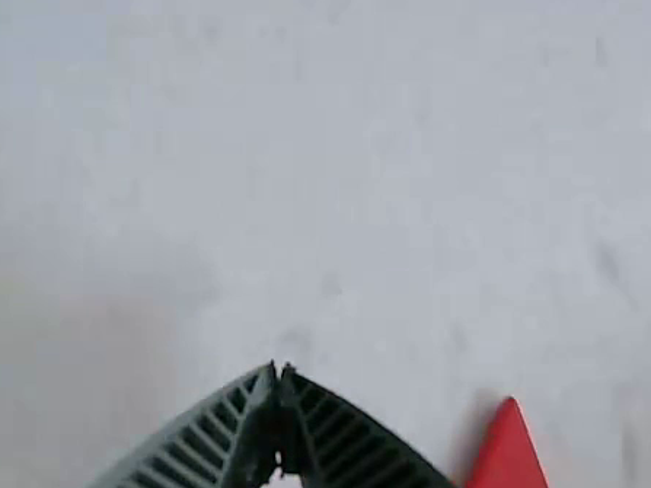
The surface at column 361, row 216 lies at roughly 7.4 in from the camera.
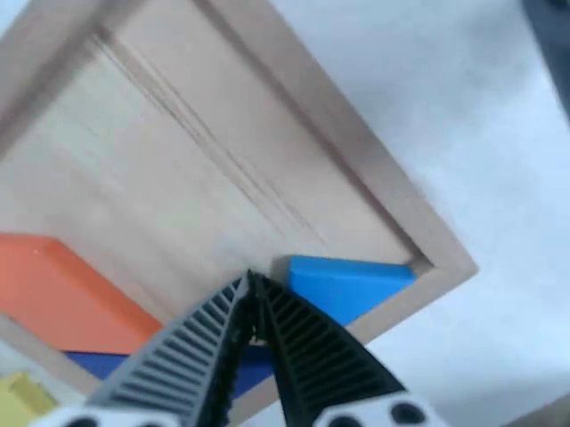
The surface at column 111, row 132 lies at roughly 4.4 in from the camera.
